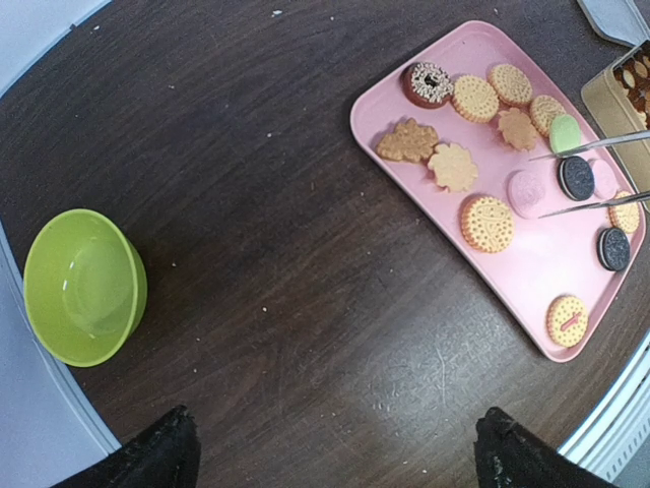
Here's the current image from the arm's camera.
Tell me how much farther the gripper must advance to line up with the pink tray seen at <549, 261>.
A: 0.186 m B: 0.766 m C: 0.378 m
A: 0.186 m
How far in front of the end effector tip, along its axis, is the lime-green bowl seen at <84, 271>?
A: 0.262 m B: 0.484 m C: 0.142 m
C: 0.142 m
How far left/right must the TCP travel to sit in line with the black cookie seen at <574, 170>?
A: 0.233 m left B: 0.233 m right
B: 0.233 m right
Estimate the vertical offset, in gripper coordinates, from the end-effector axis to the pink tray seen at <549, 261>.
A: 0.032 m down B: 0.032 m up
A: 0.032 m down
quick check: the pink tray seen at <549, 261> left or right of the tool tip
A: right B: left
A: right
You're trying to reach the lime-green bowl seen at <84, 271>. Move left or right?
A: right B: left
B: left
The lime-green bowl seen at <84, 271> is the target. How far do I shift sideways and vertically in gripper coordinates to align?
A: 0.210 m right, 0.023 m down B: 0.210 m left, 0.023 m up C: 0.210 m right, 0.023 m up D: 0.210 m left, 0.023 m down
D: 0.210 m left, 0.023 m down
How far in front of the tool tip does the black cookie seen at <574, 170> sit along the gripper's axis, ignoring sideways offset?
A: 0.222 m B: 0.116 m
A: 0.222 m
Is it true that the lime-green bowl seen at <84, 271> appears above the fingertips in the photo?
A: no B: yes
B: yes
